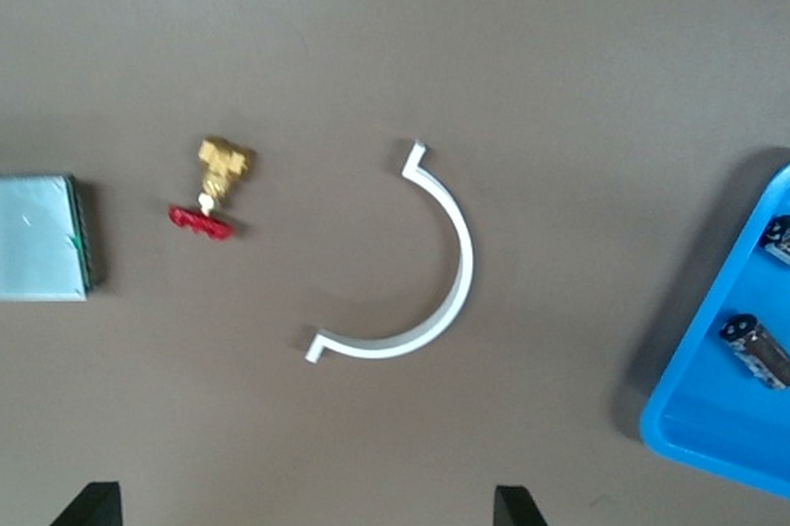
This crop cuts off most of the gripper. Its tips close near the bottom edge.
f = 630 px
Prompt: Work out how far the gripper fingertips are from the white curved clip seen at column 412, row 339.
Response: That's about 35.8 cm.

